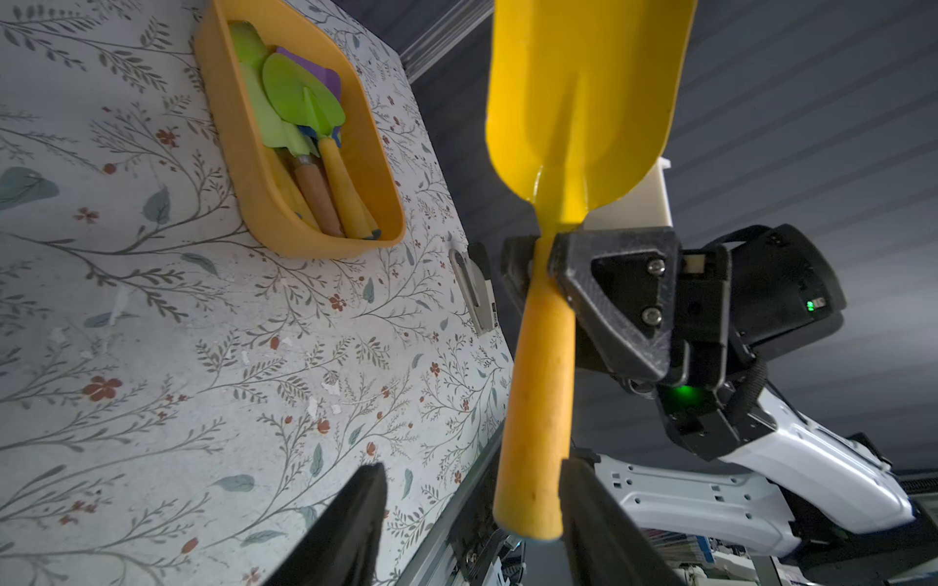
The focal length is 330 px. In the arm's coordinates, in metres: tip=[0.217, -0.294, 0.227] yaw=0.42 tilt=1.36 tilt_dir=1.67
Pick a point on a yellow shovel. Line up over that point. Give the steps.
Yellow shovel: at (584, 64)
Where the gripper would land: (165, 537)
Offset right in the image ~ -0.027 m (measured in the arm's xy plane; from this camera angle, the point appears right of the landing spot)
Offset up in the image ~ 0.121 m
Image right, in the arm's axes = (cos(yaw), sin(yaw)) = (cos(0.42), sin(0.42)) = (0.913, 0.408)
Image up, in the arm's axes = (-sin(yaw), cos(yaw)) = (-0.408, 0.913)
Move = offset right * image right + offset up * image up = -0.027 * (0.913, 0.408) + 0.121 * (-0.408, 0.913) = (-0.074, 0.099) m
Target = tip + move = (0.217, -0.294) + (-0.074, 0.099) = (0.143, -0.195) m
Distance to move = sqrt((-0.074)**2 + 0.099**2) = 0.124 m
Lined up before moving (within 0.02 m)? 0.124 >= 0.02, so no
